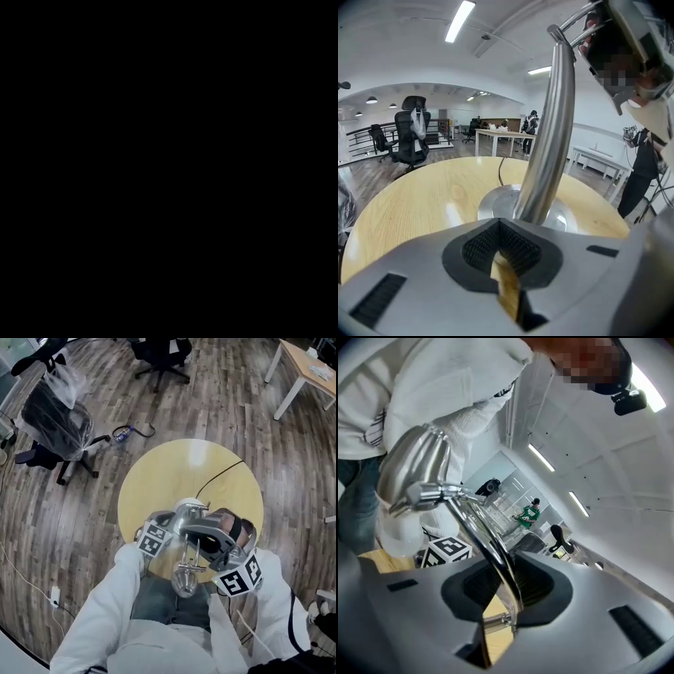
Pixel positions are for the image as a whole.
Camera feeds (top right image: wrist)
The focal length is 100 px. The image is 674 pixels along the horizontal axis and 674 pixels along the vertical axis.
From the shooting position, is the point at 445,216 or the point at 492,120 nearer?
the point at 445,216

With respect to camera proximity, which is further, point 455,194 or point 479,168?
point 479,168

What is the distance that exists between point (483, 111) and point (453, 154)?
407.9cm

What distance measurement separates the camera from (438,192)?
0.614 feet

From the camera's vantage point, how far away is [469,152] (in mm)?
2973

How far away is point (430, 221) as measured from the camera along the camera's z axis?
12.3 cm

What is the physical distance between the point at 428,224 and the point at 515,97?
4979mm

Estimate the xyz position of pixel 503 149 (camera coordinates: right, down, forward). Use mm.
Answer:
(-107, -685, 3724)

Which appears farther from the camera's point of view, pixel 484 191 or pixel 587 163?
pixel 587 163

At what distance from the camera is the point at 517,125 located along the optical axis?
5.229 m

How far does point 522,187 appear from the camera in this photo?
0.388ft

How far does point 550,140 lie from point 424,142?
1654mm

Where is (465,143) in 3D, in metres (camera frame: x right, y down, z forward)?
(-1.757, -1.089, 4.073)

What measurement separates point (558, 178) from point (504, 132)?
1692 millimetres

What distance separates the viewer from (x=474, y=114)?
16.768 feet

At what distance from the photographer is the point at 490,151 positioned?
3.338 metres

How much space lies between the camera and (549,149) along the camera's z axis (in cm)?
9.2

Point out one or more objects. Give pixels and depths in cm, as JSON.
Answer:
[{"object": "lamp pole", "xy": [545, 144], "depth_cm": 9.2}]
